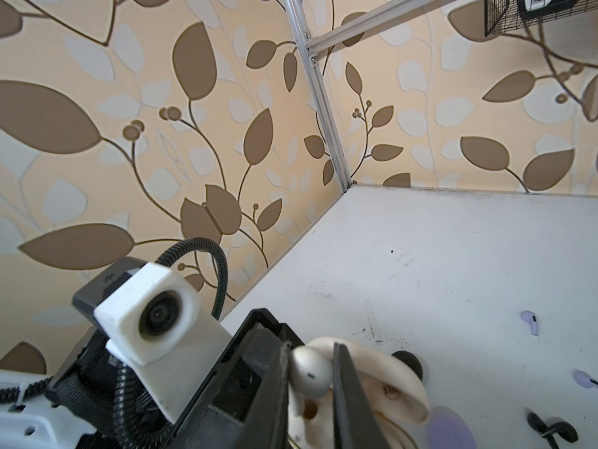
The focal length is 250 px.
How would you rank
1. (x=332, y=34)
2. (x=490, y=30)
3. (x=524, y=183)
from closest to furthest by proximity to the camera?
(x=490, y=30)
(x=524, y=183)
(x=332, y=34)

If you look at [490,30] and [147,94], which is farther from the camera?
[147,94]

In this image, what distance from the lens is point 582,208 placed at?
0.452m

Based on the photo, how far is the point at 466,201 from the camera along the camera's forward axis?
59.4 cm

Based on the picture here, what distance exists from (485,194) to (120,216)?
802 mm

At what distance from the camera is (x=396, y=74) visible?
0.610m

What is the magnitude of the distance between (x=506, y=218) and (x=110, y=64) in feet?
2.677

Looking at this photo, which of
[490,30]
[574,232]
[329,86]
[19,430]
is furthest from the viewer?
[329,86]

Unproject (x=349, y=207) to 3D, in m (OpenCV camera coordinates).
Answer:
(0.159, -0.052, 0.775)

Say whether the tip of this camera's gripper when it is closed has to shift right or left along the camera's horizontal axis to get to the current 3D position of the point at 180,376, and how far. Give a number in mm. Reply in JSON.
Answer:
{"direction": "left", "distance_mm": 69}

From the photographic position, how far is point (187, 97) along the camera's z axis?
1.820ft

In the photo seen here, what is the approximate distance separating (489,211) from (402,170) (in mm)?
267

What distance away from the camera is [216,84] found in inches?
23.28

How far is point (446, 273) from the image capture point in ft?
1.518

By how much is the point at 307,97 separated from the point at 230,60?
261mm

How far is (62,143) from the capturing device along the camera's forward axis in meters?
0.439

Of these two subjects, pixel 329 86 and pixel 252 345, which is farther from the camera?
pixel 329 86

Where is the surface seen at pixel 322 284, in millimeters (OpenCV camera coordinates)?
(54, 125, 565)

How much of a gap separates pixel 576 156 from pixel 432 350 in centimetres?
47.1

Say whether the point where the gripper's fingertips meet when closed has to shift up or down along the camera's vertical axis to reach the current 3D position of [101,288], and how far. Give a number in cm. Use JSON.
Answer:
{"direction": "up", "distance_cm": 2.0}

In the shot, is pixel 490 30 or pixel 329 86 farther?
pixel 329 86

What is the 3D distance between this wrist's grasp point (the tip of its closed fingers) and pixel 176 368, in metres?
0.088

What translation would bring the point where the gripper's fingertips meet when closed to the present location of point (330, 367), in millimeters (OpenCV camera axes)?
(8, -1, -6)

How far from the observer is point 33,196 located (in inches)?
16.75

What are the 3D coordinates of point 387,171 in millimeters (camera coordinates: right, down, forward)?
(284, -159, 789)

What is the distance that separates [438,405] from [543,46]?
1.905ft

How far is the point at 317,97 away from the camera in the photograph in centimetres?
78.3
